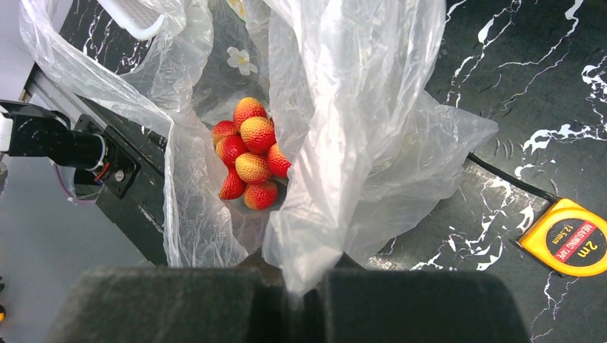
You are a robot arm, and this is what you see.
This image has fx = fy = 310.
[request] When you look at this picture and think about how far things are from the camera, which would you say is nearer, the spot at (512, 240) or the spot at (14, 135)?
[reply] The spot at (512, 240).
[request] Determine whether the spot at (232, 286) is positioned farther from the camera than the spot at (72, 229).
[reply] No.
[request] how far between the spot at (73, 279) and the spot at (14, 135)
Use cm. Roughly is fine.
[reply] About 29 cm.
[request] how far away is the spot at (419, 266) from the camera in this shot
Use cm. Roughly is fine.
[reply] About 32 cm.
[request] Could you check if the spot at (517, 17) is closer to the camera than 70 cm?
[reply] Yes.
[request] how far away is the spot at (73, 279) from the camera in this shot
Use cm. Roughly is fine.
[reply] About 56 cm.
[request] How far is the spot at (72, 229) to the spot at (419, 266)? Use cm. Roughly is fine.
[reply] About 61 cm.
